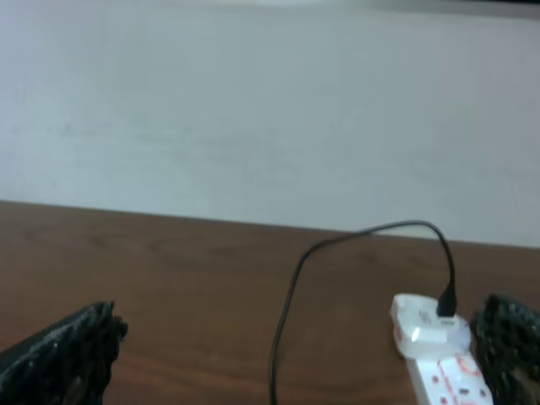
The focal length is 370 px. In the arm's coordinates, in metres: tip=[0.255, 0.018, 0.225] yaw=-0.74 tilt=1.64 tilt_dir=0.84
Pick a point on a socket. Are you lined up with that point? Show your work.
Socket: pixel (439, 354)
Going straight down, the gripper lands: below the picture
Error right in the picture ≈ 0.151 m
Error up in the picture ≈ 0.201 m
Picture right, in the arm's axes = (cos(yaw), sin(yaw)) = (cos(-0.74), sin(-0.74)) = (0.738, -0.674)
Picture up, in the arm's axes = (-sin(yaw), cos(yaw)) = (0.674, 0.738)
Move = error right * picture right + error up * picture up = 0.151 * (0.738, -0.674) + 0.201 * (0.674, 0.738) = (0.247, 0.047) m
New position = tip + move = (0.255, 0.018) + (0.247, 0.047) = (0.502, 0.065) m
Distance to move = sqrt(0.247^2 + 0.047^2) = 0.251 m
Lined up (within 0.02 m)? 0.251 >= 0.02, so no
